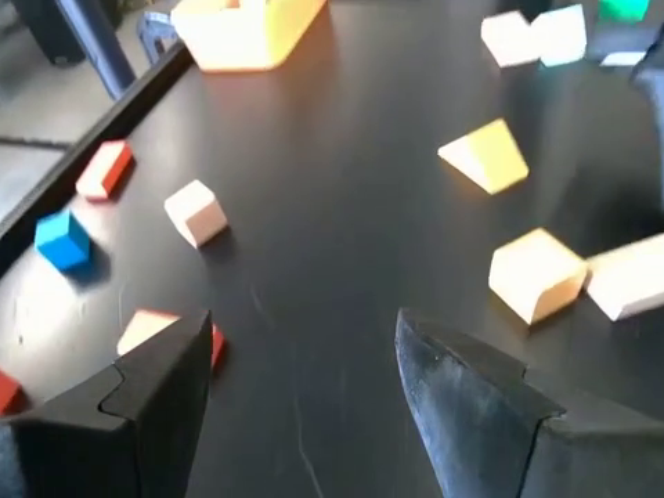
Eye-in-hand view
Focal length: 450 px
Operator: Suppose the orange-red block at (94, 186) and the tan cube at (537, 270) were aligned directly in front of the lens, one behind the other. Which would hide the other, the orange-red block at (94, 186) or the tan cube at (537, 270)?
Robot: the tan cube
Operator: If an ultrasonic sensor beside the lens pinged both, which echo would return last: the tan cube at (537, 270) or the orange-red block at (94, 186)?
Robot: the orange-red block
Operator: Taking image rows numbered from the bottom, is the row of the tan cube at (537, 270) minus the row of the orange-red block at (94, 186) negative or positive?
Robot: negative
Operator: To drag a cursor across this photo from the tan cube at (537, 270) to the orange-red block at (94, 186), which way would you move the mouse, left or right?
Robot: left
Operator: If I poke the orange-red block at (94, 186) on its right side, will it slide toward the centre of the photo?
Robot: no
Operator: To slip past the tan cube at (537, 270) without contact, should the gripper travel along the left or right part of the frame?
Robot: left
